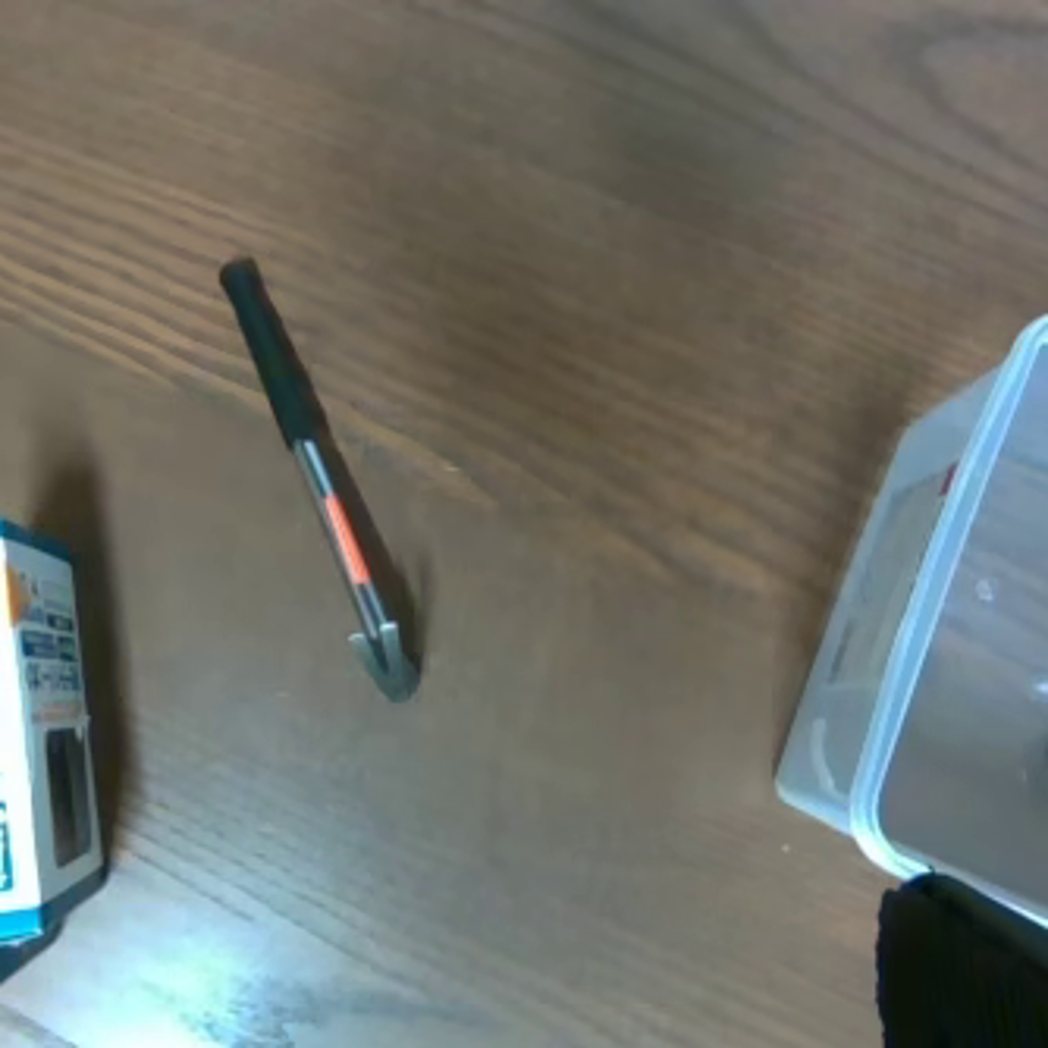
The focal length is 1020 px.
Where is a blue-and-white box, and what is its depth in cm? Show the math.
Pixel: (4, 566)
Opposite edges: (2, 518), (43, 939)
Size in pixels = sqrt((43 - 2)^2 + (939 - 518)^2) = 423 px
Actual size ≈ 13.3 cm
Depth = focal length * actual size / size in pixels = 1020 * 13.3 / 423 = 32.1 cm
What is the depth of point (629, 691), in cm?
39.8
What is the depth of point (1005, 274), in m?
0.420
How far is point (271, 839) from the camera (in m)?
0.391
